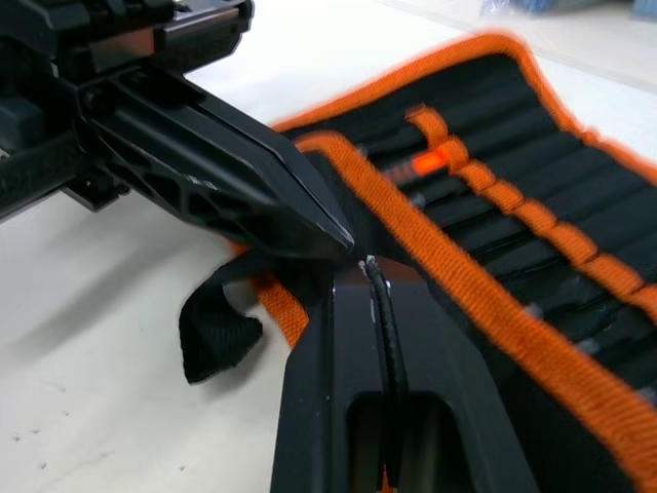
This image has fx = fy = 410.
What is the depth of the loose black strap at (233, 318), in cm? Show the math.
True size ≈ 2.5 cm
Opposite edges: (182, 308), (262, 325)
Size in the image = √((262 − 182)² + (325 − 308)²) = 82 px
Depth = focal length × true size ÷ size in the image = 410 × 2.5 ÷ 82 = 12.5 cm
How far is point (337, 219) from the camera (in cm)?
10.5
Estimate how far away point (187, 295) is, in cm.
13.8
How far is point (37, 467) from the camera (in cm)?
10.5
